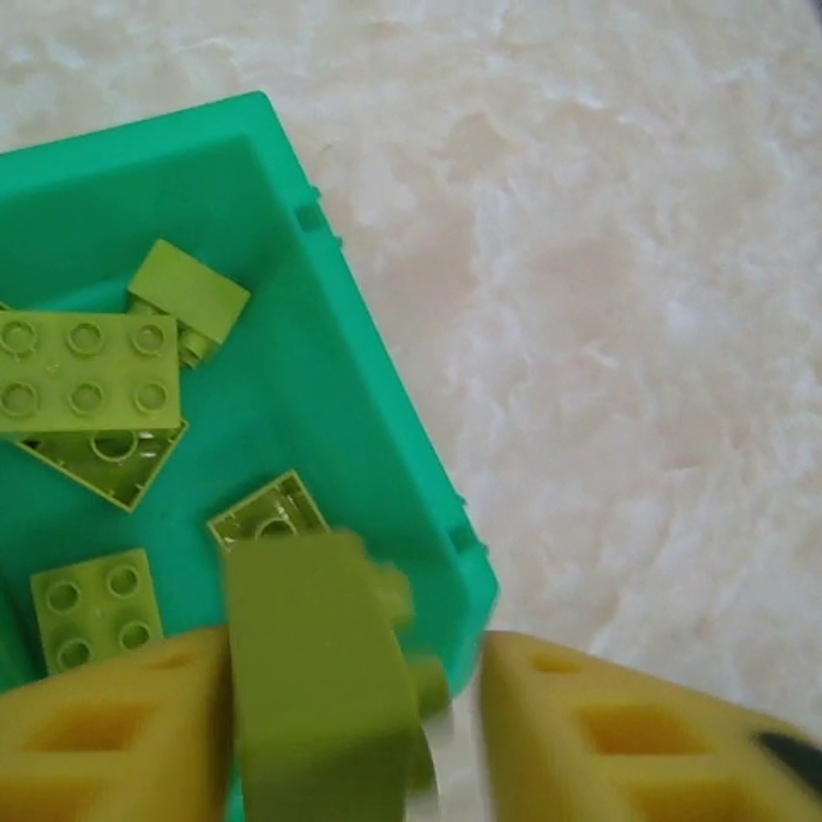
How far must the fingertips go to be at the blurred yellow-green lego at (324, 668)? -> 2.1 cm.
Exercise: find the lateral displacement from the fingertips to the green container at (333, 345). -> Left: 0.7 cm.
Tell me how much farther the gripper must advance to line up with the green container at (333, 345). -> 9.4 cm.
